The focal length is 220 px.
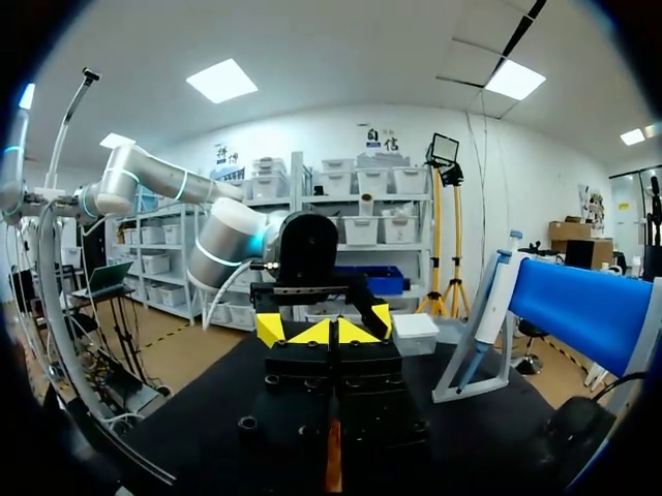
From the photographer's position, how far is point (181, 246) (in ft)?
6.620

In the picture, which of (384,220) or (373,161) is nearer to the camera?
(384,220)

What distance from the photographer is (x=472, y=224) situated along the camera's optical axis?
2.139 m

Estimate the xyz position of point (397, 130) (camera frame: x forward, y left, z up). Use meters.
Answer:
(2.237, -0.724, 1.297)

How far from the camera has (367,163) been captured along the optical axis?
227.8cm

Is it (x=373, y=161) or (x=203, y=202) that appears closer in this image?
(x=203, y=202)

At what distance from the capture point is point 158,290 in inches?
89.72

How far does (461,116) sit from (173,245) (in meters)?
3.911

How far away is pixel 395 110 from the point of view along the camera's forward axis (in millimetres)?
2228

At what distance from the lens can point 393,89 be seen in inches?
75.64

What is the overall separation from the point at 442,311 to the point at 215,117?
3.439 m

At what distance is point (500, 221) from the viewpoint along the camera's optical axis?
6.883 ft

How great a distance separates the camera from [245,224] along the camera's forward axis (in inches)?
13.73

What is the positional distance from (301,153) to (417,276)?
173.6 cm

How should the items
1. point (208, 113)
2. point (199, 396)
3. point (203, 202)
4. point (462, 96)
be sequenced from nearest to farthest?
point (199, 396) < point (203, 202) < point (462, 96) < point (208, 113)

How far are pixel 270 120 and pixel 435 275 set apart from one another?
2617mm

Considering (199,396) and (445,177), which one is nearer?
(199,396)

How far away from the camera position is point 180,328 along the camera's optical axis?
1.937 metres

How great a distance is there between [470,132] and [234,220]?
2.897m

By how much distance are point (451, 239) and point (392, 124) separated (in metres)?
1.481

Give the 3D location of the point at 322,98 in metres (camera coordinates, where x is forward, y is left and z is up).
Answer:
(2.167, 0.157, 1.686)

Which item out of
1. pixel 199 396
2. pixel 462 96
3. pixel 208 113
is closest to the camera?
pixel 199 396

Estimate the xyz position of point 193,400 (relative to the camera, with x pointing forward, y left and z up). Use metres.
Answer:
(0.258, 0.263, -0.294)
